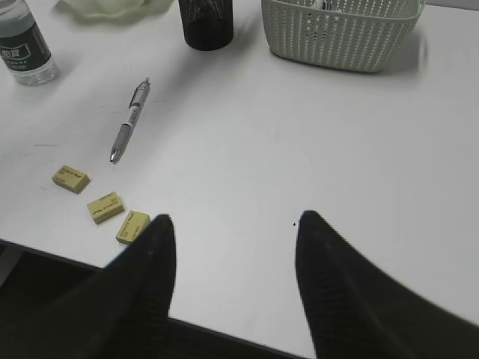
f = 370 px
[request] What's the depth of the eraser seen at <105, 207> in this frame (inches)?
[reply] I'd say 14.4 inches.
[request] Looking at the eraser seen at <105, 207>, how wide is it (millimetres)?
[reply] roughly 22 millimetres
